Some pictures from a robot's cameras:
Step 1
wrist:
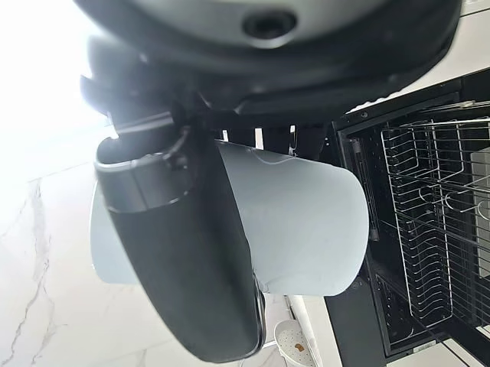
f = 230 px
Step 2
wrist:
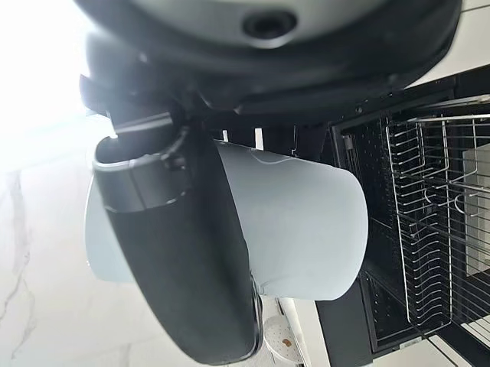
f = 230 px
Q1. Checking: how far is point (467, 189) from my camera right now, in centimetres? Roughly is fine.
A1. About 44 cm

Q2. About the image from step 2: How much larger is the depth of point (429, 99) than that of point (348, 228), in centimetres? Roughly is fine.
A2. About 29 cm

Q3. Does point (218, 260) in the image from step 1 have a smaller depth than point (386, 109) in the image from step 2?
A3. Yes

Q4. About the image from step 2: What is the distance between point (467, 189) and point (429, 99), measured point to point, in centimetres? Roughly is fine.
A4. About 20 cm

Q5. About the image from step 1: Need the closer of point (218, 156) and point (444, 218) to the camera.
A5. Point (218, 156)

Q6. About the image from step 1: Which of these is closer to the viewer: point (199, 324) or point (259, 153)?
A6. Point (199, 324)

